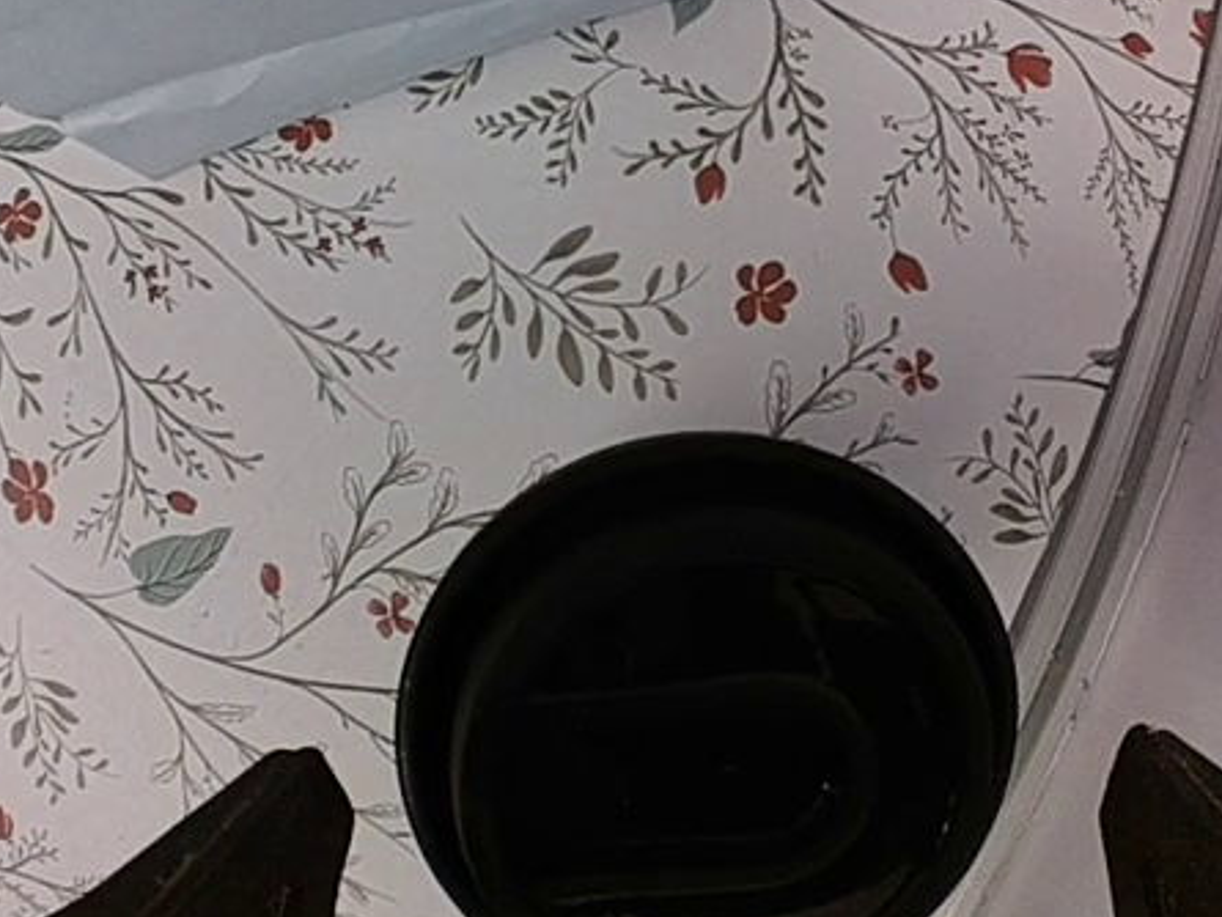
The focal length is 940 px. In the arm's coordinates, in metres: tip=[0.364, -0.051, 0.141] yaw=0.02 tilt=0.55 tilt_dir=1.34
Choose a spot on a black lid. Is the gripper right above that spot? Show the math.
Black lid: pixel (707, 698)
Where the gripper would land: (696, 749)
Error right in the image: about 0.001 m
Error up in the image: about 0.008 m
Image right, in the arm's axes = (cos(yaw), sin(yaw)) = (cos(0.02), sin(0.02)) = (1.000, 0.020)
Image up, in the arm's axes = (-sin(yaw), cos(yaw)) = (-0.020, 1.000)
Move = error right * image right + error up * image up = 0.001 * (1.000, 0.020) + 0.008 * (-0.020, 1.000) = (0.001, 0.008) m
Target = tip + move = (0.364, -0.051) + (0.001, 0.008) = (0.365, -0.043) m
Distance to move = sqrt(0.001^2 + 0.008^2) = 0.008 m
Lined up (within 0.02 m)? 0.008 < 0.02, so yes
